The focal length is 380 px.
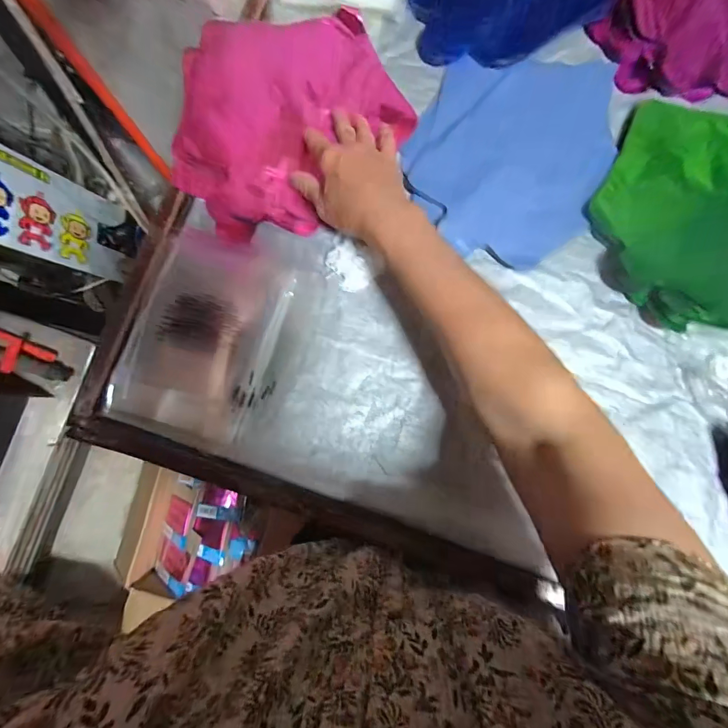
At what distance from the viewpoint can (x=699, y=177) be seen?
1.341 feet

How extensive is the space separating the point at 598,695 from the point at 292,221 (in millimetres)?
430

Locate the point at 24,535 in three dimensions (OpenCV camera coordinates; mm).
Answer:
(-846, 429, 936)

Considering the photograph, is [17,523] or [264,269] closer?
[264,269]

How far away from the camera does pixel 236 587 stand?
246 millimetres

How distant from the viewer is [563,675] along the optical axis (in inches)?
7.55

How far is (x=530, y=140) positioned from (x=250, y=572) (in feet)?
1.667

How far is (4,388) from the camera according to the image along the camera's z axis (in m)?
1.003

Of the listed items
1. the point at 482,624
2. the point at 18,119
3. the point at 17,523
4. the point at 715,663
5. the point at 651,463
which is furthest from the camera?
the point at 18,119

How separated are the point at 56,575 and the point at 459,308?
135.5cm

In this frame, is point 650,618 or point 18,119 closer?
point 650,618

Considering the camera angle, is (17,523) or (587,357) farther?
(17,523)

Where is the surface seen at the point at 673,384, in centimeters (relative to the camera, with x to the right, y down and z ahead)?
(31.8, 2.1, 38.6)

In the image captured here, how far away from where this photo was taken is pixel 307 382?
385 mm

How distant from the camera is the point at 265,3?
0.436m

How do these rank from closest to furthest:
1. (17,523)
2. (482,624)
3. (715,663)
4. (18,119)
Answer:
(715,663) < (482,624) < (17,523) < (18,119)

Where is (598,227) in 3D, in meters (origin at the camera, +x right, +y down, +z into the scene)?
(0.254, -0.148, 0.406)

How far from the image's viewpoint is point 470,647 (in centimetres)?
23.1

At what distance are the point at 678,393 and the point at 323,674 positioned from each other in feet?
1.352

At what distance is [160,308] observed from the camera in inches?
15.09

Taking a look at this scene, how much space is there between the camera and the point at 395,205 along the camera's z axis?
32.0 centimetres

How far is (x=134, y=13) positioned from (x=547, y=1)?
1.620 feet

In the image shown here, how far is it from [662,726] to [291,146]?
1.676ft
